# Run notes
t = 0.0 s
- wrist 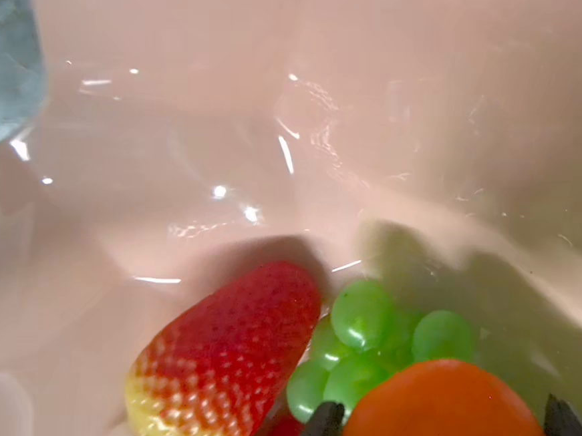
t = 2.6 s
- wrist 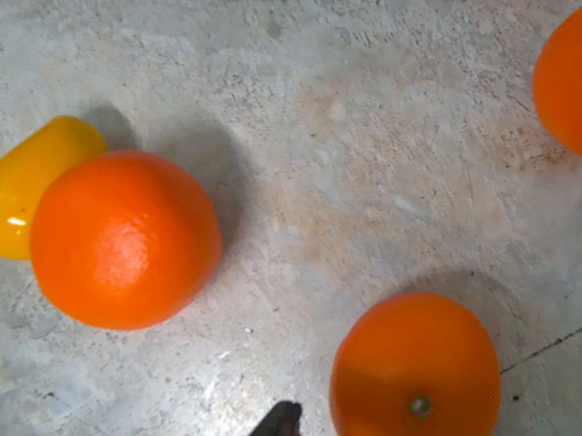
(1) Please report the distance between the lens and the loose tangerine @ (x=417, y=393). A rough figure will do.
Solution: Its depth is about 104 mm.
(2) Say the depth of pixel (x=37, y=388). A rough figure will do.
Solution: It's roughly 164 mm from the lens.
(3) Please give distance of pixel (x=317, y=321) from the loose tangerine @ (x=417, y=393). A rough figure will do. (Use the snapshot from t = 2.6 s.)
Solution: Close to 42 mm.
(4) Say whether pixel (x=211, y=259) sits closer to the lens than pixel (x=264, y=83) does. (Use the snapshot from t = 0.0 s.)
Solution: nope
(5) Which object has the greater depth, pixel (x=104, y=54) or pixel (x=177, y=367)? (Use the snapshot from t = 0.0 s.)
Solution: It's pixel (x=177, y=367).
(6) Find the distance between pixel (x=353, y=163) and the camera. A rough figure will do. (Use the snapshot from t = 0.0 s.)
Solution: Roughly 132 mm.
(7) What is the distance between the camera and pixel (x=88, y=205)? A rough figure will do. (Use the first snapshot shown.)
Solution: It's roughly 151 mm from the lens.
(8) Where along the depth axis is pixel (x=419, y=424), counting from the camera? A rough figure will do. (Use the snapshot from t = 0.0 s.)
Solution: 73 mm or so.
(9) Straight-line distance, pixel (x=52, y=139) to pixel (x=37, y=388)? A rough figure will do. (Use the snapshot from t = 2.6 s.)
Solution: Roughly 67 mm in a straight line.
